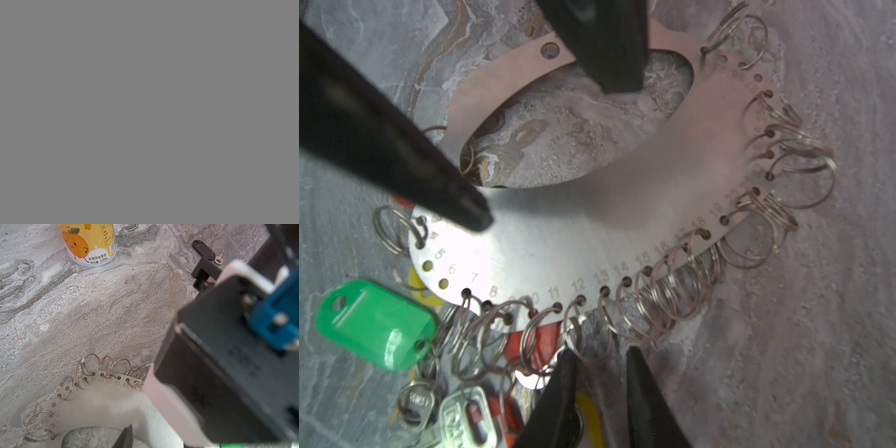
Q1. What distance is the black key at (x=203, y=246) from the camera at?
[A] 12.1 cm [B] 25.6 cm
A1. B

Q2. Tell me whether the black key at (x=203, y=246) sits left of the fingers.
[A] No [B] Yes
A2. A

